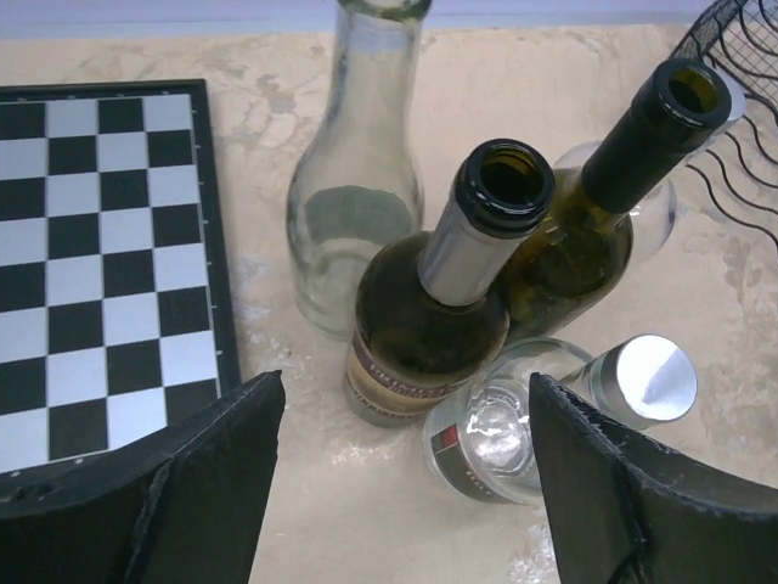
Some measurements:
1. How far forward is the wine bottle at (430, 315), measured from the fingertips along where the gripper points? [cm] Roughly is fine.
About 6 centimetres, forward only.
2. How far into the scene is the label at (445, 443), counting from the camera? [cm] Roughly is fine.
Somewhere near 33 centimetres.
3. Which way is the label at (445, 443) from the gripper, left or right?
It's right for the label at (445, 443).
4. The gripper needs to line up with the silver cap at (649, 376); what side-to-side move does that take? [cm] Roughly is fine.
9 centimetres to the right or so.
5. How far away does the silver cap at (649, 376) sit from the point where this was shot? [cm] Roughly is fine.
Its depth is about 19 centimetres.
